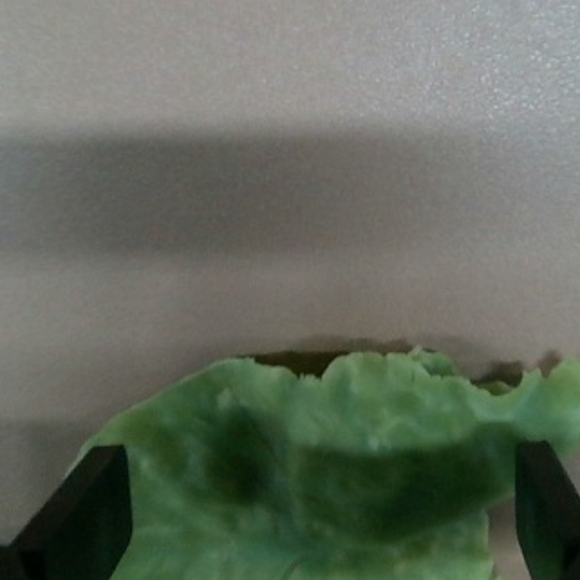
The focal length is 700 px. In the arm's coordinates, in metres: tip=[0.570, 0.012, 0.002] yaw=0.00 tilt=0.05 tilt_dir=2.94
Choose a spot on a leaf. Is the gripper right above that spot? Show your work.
Leaf: at (329, 490)
Going straight down, the gripper lands at: (323, 457)
Offset right in the image ≈ 0.003 m
Offset up in the image ≈ 0.003 m
Image right, in the arm's axes = (cos(yaw), sin(yaw)) = (cos(0.00), sin(0.00)) = (1.000, 0.000)
Image up, in the arm's axes = (-sin(yaw), cos(yaw)) = (0.000, 1.000)
Move = offset right · image right + offset up · image up = 0.003 · (1.000, 0.000) + 0.003 · (0.000, 1.000) = (0.003, 0.003) m
Target = tip + move = (0.570, 0.012) + (0.003, 0.003) = (0.573, 0.015) m
Length of the move = √(0.003² + 0.003²) = 0.004 m
Lined up (within 0.02 m)? 0.004 < 0.02, so yes
